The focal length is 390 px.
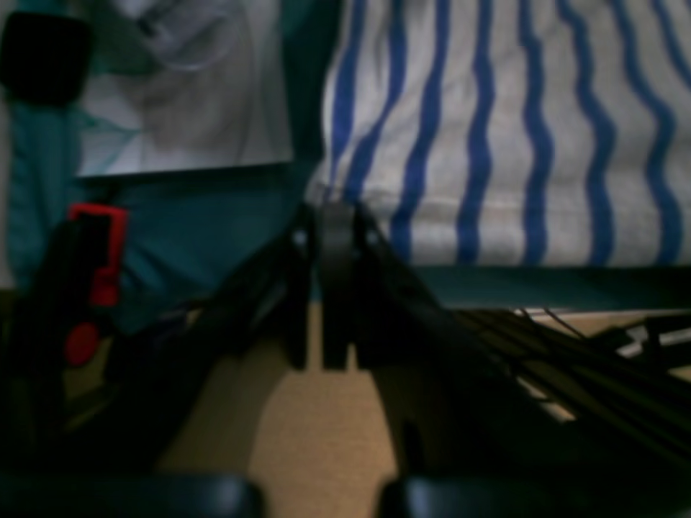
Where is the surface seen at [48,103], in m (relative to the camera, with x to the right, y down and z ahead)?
(-0.172, -0.090, 0.219)

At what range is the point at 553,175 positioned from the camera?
195mm

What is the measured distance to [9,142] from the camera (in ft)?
0.736

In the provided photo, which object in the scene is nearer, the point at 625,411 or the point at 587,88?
the point at 587,88

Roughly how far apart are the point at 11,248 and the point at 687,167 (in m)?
0.365

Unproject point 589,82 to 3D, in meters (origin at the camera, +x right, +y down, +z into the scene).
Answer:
(0.122, -0.088, 0.200)

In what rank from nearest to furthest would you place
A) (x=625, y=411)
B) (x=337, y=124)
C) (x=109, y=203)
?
1. (x=337, y=124)
2. (x=109, y=203)
3. (x=625, y=411)

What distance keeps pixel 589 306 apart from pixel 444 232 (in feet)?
0.298

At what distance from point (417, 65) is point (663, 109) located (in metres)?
0.121

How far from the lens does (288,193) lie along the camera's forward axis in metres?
0.216

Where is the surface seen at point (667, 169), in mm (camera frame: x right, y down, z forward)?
(157, -44, 195)

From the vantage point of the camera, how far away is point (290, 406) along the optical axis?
3.280 ft

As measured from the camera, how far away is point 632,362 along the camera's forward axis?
37.3 centimetres

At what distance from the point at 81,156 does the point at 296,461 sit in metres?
0.977

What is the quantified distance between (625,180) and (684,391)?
8.38 inches

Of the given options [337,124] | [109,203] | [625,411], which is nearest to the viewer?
[337,124]

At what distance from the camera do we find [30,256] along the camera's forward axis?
22.0 cm

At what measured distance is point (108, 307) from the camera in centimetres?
22.3

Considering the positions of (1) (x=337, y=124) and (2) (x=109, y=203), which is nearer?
(1) (x=337, y=124)

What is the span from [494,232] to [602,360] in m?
0.294

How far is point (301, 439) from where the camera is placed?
39.31 inches

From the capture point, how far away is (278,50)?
20.7 cm

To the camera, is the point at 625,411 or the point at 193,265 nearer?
the point at 193,265
